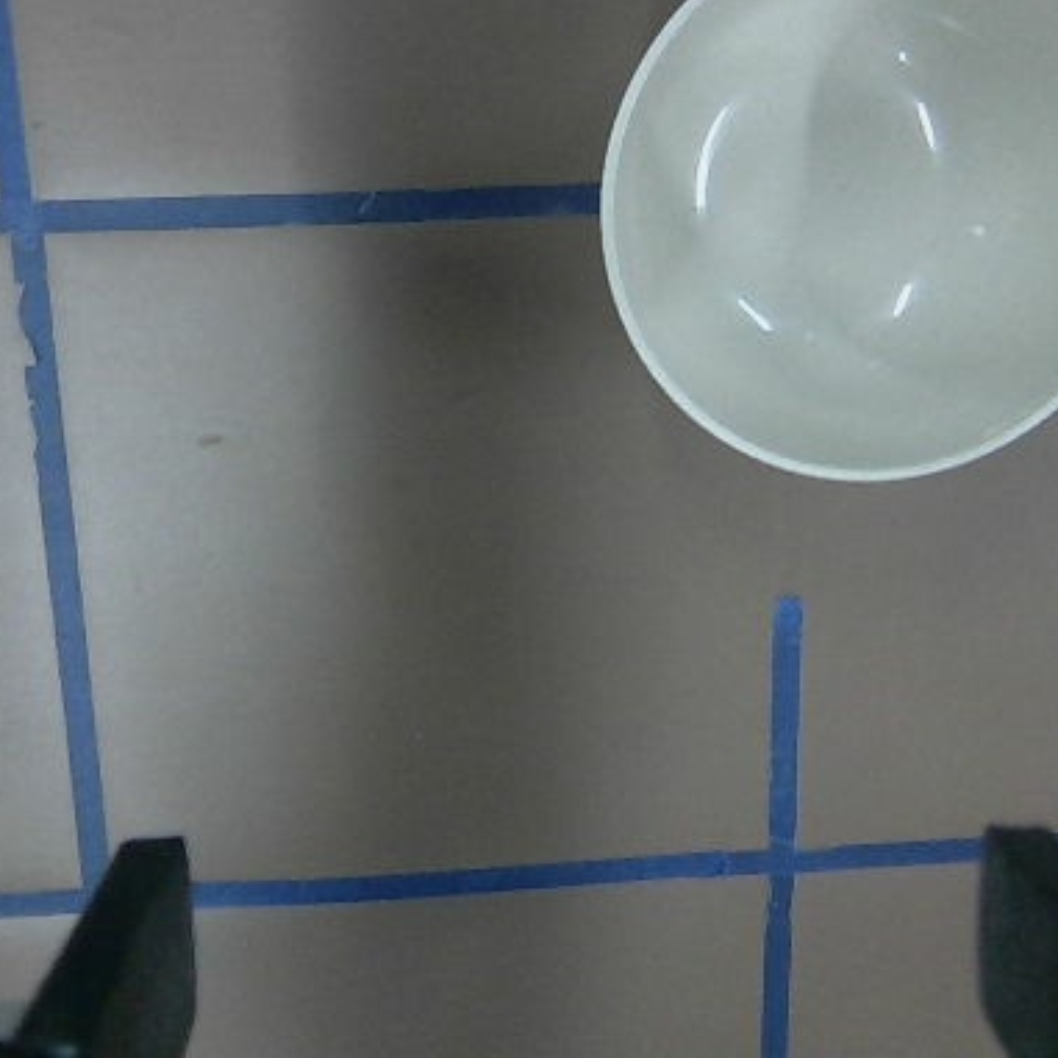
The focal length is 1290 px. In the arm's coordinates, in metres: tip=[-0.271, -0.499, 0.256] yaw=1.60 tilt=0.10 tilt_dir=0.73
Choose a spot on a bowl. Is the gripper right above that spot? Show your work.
Bowl: at (887, 184)
Spot straight below the gripper: (470, 426)
Offset right in the picture ≈ 0.130 m
Offset up in the picture ≈ 0.074 m
Picture right, in the arm's axes = (cos(yaw), sin(yaw)) = (cos(1.60), sin(1.60)) = (-0.029, 1.000)
Picture up, in the arm's axes = (-sin(yaw), cos(yaw)) = (-1.000, -0.029)
Move = offset right × picture right + offset up × picture up = 0.130 × (-0.029, 1.000) + 0.074 × (-1.000, -0.029) = (-0.078, 0.128) m
Target = tip + move = (-0.271, -0.499) + (-0.078, 0.128) = (-0.349, -0.371) m
Distance to move = √((-0.078)² + 0.128²) = 0.150 m
Lined up (within 0.02 m)? 0.150 ≥ 0.02, so no
